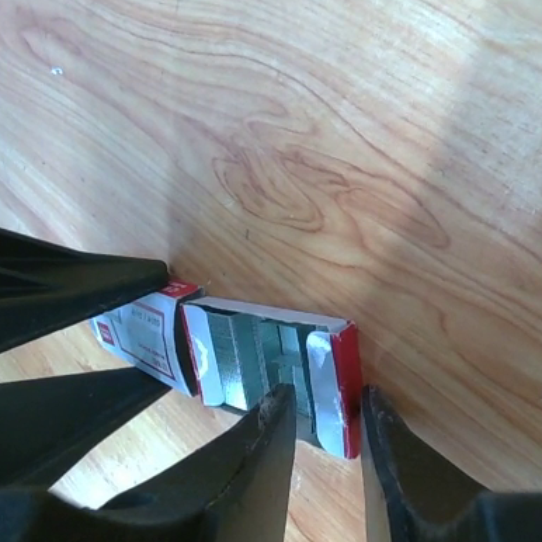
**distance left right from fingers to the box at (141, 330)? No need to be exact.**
0.07m to the left

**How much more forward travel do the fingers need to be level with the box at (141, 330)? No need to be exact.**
About 0.05m

